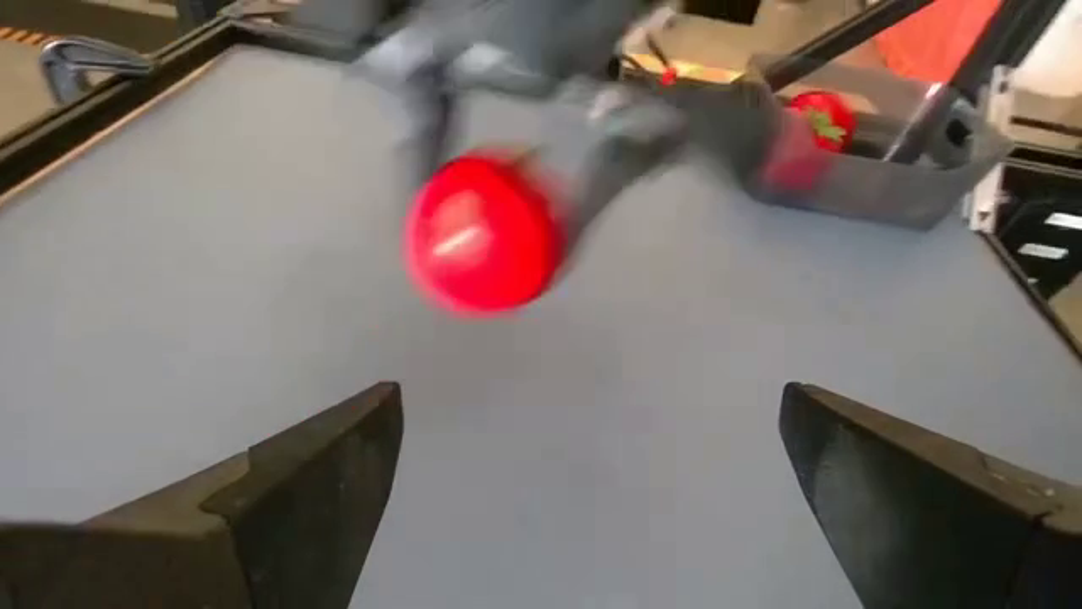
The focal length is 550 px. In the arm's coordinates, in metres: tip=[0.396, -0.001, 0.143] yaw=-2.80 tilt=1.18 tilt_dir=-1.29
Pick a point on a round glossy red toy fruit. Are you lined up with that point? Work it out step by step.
Round glossy red toy fruit: pixel (482, 229)
Going straight down, the gripper lands: below the image
Gap right in the image ≈ -0.030 m
Gap up in the image ≈ 0.095 m
Image right, in the arm's axes = (cos(yaw), sin(yaw)) = (cos(-2.80), sin(-2.80)) = (-0.942, -0.335)
Image up, in the arm's axes = (-sin(yaw), cos(yaw)) = (0.335, -0.942)
Move = gap right × image right + gap up × image up = -0.030 × (-0.942, -0.335) + 0.095 × (0.335, -0.942) = (0.060, -0.079) m
Target = tip + move = (0.396, -0.001) + (0.060, -0.079) = (0.456, -0.080) m
Distance to move = √(0.060² + (-0.079)²) = 0.099 m
Lined up (within 0.02 m)? 0.099 ≥ 0.02, so no
